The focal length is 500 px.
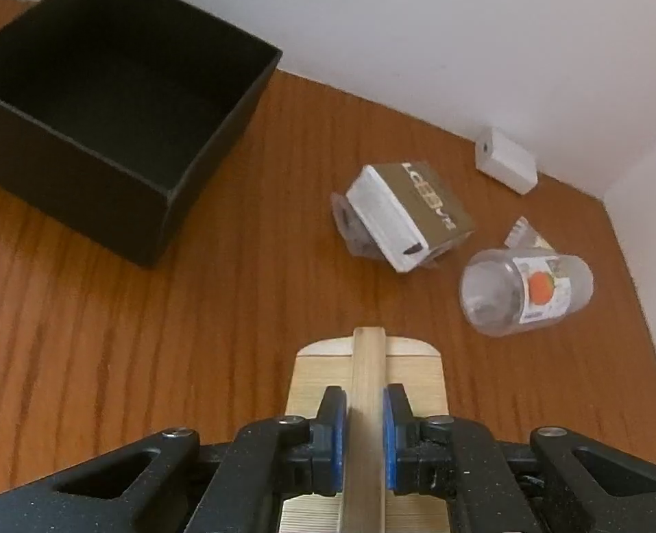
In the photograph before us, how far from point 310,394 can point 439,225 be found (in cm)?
14.3

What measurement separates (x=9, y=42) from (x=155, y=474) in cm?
23.0

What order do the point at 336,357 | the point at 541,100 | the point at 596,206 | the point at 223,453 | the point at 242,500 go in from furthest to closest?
the point at 596,206
the point at 541,100
the point at 336,357
the point at 223,453
the point at 242,500

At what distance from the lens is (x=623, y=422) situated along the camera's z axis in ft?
1.03

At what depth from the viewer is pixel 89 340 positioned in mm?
201

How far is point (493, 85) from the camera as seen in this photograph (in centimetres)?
36.3

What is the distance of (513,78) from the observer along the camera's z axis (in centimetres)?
35.6

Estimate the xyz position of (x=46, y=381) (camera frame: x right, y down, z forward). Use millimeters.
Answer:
(-115, 46, 183)

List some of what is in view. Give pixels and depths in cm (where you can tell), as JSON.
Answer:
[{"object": "open black box", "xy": [114, 105], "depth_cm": 26.6}, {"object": "white charger block", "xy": [508, 160], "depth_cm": 37.9}, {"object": "clear plastic jar", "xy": [525, 290]}]

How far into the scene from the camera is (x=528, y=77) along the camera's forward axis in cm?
35.5

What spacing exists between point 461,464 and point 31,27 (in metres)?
0.27

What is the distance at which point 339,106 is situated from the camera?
0.36m

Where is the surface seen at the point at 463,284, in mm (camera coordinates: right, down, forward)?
(82, 11, 302)

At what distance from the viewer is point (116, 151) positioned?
25.3 cm

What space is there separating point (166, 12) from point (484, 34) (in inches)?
8.47

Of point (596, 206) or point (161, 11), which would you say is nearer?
point (161, 11)

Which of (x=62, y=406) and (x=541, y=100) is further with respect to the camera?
(x=541, y=100)

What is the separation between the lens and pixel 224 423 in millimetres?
208
